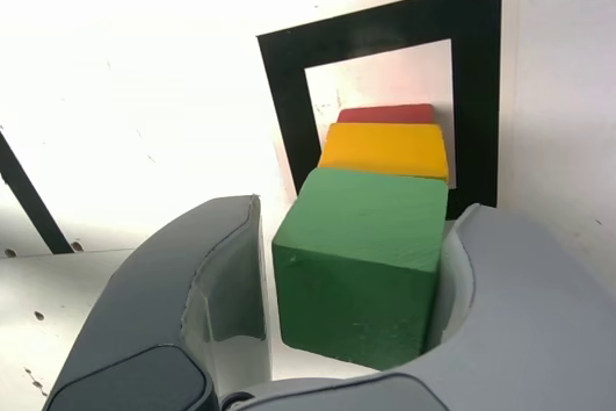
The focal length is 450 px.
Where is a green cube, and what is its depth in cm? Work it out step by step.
Location: (357, 242)
Edge pixels: (273, 256), (435, 278)
Span in the image = sqrt((435 - 273)^2 + (278 - 256)^2) = 163 px
Physical span ≈ 3.8 cm
Depth = focal length * physical span / span in the image = 450 * 3.8 / 163 = 10.5 cm
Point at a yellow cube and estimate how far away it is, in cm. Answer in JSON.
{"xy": [401, 145], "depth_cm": 15.3}
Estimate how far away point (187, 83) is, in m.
0.222
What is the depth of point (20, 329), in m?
0.399
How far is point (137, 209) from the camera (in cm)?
28.0
